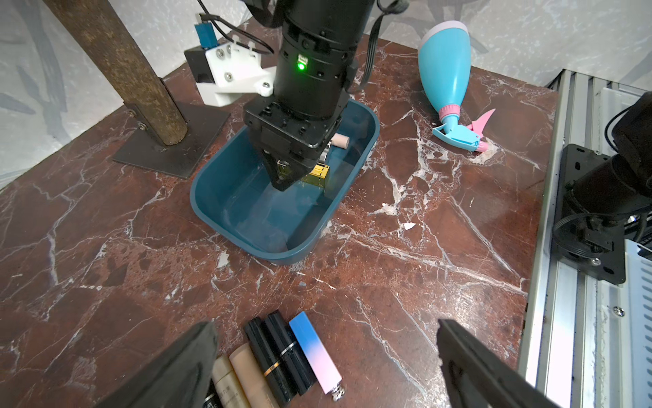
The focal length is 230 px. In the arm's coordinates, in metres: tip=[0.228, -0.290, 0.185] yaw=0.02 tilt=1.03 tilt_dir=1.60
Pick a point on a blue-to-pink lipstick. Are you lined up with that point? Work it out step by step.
Blue-to-pink lipstick: pixel (314, 353)
Going straight down, the gripper lands at: (326, 346)
Offset right in the picture ≈ -0.012 m
Offset up in the picture ≈ -0.007 m
Picture right, in the arm's axes = (cos(yaw), sin(yaw)) = (cos(0.02), sin(0.02)) = (1.000, 0.020)
Picture up, in the arm's axes = (-sin(yaw), cos(yaw)) = (-0.020, 1.000)
Move = offset right × picture right + offset up × picture up = -0.012 × (1.000, 0.020) + (-0.007) × (-0.020, 1.000) = (-0.012, -0.007) m
Target = tip + move = (0.228, -0.290) + (-0.012, -0.007) = (0.216, -0.297) m
Distance to move = √((-0.012)² + (-0.007)²) = 0.014 m
Lined up (within 0.02 m)? 0.014 < 0.02, so yes
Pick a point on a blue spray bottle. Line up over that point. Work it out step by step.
Blue spray bottle: pixel (448, 70)
Going straight down, the gripper lands at: (326, 346)
Offset right in the picture ≈ 0.202 m
Offset up in the picture ≈ 0.365 m
Picture right, in the arm's axes = (cos(yaw), sin(yaw)) = (cos(0.02), sin(0.02)) = (1.000, 0.020)
Picture up, in the arm's axes = (-sin(yaw), cos(yaw)) = (-0.020, 1.000)
Move = offset right × picture right + offset up × picture up = 0.202 × (1.000, 0.020) + 0.365 × (-0.020, 1.000) = (0.195, 0.369) m
Target = tip + move = (0.228, -0.290) + (0.195, 0.369) = (0.423, 0.079) m
Distance to move = √(0.195² + 0.369²) = 0.417 m
Lined up to begin with (within 0.02 m)? 0.417 ≥ 0.02, so no
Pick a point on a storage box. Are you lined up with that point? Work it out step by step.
Storage box: pixel (247, 208)
Going straight down, the gripper lands at: (326, 346)
Offset right in the picture ≈ -0.112 m
Offset up in the picture ≈ 0.157 m
Picture right, in the arm's axes = (cos(yaw), sin(yaw)) = (cos(0.02), sin(0.02)) = (1.000, 0.020)
Picture up, in the arm's axes = (-sin(yaw), cos(yaw)) = (-0.020, 1.000)
Move = offset right × picture right + offset up × picture up = -0.112 × (1.000, 0.020) + 0.157 × (-0.020, 1.000) = (-0.115, 0.155) m
Target = tip + move = (0.228, -0.290) + (-0.115, 0.155) = (0.113, -0.135) m
Distance to move = √((-0.115)² + 0.155²) = 0.193 m
Lined up (within 0.02 m)? 0.193 ≥ 0.02, so no
